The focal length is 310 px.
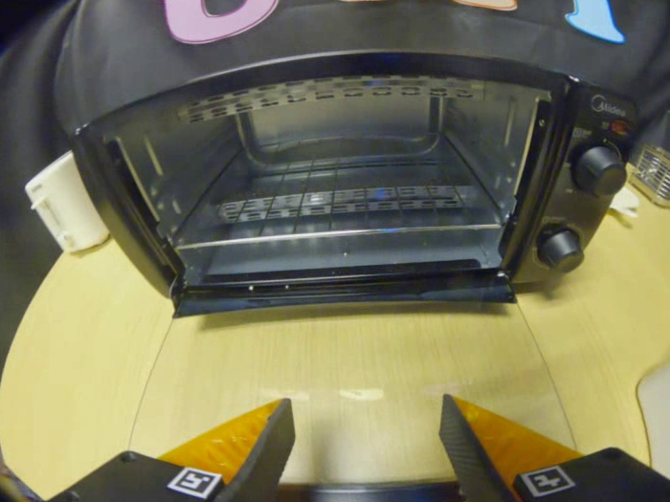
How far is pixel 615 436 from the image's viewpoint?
0.106 metres

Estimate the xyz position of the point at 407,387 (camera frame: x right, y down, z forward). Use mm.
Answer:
(46, 103, 184)

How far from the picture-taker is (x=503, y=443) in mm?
79

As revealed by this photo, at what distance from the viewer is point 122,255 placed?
1.194ft

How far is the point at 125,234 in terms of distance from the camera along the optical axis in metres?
0.180

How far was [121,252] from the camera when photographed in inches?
14.56

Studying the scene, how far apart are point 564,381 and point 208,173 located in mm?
361

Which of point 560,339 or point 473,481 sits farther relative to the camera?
point 560,339

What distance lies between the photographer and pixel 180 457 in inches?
2.96

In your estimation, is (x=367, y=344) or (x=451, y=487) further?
(x=367, y=344)

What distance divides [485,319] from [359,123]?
291mm

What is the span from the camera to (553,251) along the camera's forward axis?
0.173 metres

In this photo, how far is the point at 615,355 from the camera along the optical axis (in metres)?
0.160

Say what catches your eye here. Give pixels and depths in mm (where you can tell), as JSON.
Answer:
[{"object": "small wire holder", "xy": [658, 172]}, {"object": "black toaster oven", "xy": [589, 131], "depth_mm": 119}, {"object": "dark handle bar", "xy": [370, 497], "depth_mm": 121}, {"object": "white plastic box", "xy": [64, 203]}, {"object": "white plate", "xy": [658, 403]}]

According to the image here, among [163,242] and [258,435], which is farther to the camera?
[163,242]

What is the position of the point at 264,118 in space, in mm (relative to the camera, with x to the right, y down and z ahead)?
(-93, -192, 356)

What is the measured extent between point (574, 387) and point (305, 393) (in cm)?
19.3

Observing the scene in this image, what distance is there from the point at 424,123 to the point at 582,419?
37.5 cm
